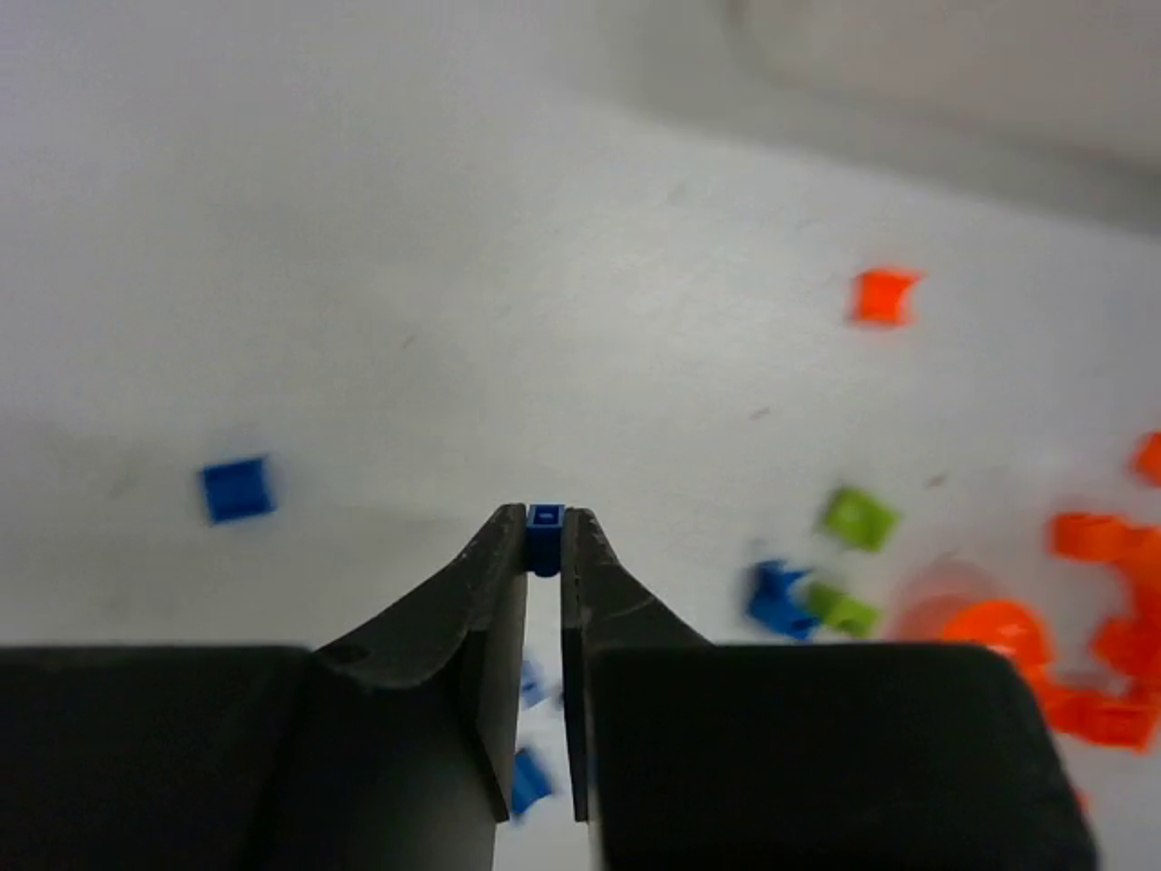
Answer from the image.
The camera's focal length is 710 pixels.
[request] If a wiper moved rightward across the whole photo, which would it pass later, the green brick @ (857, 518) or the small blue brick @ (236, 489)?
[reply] The green brick
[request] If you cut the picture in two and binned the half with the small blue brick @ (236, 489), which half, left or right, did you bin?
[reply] Left
